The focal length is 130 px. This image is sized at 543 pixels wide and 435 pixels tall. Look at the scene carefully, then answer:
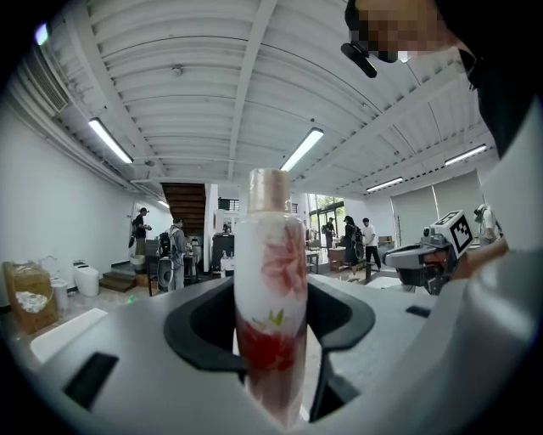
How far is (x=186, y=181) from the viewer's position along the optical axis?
2845mm

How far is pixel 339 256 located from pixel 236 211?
189.30 inches

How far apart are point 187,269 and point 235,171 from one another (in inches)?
104.07

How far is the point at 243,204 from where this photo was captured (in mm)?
3210

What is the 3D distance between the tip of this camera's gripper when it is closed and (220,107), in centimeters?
200.6

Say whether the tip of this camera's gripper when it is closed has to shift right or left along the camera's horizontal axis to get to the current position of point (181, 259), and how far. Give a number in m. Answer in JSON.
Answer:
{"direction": "left", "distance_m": 1.556}

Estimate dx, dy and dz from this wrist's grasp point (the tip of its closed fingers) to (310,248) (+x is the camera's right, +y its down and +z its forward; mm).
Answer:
(1512, 1205, 4473)

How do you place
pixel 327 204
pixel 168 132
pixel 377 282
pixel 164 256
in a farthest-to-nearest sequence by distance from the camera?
pixel 327 204
pixel 164 256
pixel 168 132
pixel 377 282

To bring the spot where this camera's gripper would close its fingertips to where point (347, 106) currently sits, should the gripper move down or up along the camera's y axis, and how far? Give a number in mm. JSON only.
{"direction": "up", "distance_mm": 1506}

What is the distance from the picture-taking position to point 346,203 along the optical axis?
5.647 m

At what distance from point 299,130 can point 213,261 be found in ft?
11.118

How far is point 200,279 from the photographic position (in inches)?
99.74

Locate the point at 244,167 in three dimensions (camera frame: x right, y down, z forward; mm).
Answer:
(-620, -1145, 2957)

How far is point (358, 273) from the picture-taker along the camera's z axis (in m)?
3.065

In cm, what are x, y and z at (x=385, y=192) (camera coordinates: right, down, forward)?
(465.6, -91.3, 409.0)

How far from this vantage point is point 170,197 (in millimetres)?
3291

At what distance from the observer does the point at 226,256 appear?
8.855 feet

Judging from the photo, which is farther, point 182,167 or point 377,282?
point 182,167

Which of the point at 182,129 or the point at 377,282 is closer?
the point at 377,282

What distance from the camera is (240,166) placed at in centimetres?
288.7

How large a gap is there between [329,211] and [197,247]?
5.612 m

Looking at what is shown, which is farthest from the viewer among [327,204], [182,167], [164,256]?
[327,204]

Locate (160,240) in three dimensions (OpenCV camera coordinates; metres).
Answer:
(-1.870, 0.442, 1.764)

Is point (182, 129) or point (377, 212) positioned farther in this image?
point (377, 212)

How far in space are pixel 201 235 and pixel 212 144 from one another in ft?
8.846

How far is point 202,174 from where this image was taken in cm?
286.5

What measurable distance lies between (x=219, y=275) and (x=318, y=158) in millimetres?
3559
